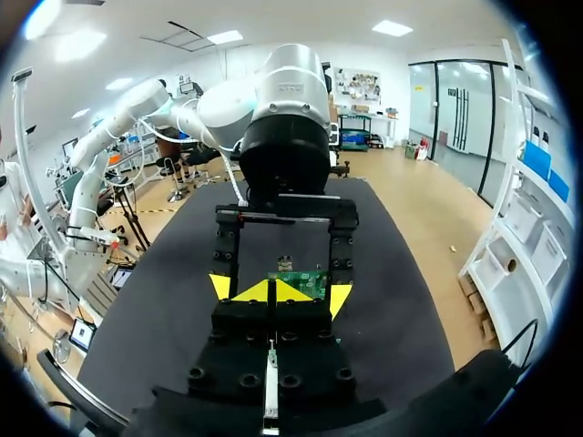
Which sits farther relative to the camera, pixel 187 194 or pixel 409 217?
pixel 187 194

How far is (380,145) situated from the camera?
3484 mm

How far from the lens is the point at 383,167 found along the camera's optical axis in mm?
2624

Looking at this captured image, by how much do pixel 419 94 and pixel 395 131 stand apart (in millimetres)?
1147

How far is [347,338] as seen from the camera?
23.8 centimetres

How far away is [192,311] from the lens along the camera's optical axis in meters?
0.296

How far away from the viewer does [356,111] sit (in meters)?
3.408

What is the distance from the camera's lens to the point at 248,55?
2.834 m

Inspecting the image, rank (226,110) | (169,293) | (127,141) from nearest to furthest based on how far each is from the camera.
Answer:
(226,110), (169,293), (127,141)

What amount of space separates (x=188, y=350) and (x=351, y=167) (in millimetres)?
2924

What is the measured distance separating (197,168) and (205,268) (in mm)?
3022

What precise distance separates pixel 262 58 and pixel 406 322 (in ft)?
13.784

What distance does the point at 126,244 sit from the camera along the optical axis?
161.6 cm

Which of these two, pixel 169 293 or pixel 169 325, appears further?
pixel 169 293

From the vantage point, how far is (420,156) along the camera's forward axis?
9.701 feet

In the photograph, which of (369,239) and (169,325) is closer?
(169,325)

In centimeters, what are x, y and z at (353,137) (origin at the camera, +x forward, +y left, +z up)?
(337.2, -143.8, 149.1)

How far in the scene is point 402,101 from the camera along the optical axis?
3.131 metres

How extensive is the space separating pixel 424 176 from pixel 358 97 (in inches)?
83.99

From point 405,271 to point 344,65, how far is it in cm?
416.7

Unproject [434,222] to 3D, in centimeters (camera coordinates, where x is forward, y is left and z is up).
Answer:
(145.9, -153.5, -9.5)

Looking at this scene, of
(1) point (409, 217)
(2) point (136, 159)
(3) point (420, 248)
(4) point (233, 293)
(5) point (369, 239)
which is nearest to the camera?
(4) point (233, 293)

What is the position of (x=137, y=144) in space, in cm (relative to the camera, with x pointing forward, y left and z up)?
(257.5, 255.7, 123.1)
